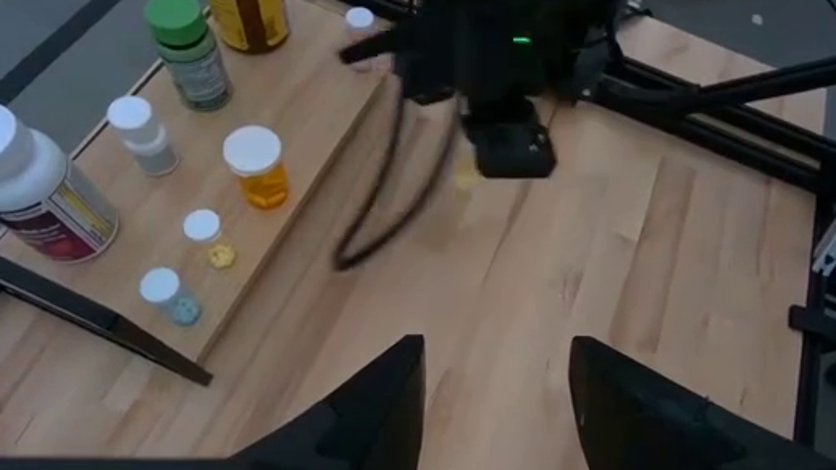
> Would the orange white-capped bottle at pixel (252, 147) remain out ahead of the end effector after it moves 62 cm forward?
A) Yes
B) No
B) No
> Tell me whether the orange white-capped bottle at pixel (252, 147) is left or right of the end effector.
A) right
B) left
B) left
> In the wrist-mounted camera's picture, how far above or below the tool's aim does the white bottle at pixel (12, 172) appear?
0.4 cm up.
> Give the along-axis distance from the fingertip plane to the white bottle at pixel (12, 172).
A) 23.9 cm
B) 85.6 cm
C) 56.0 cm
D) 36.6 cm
A) 23.9 cm
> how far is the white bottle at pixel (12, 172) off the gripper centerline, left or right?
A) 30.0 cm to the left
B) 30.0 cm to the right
A) 30.0 cm to the left
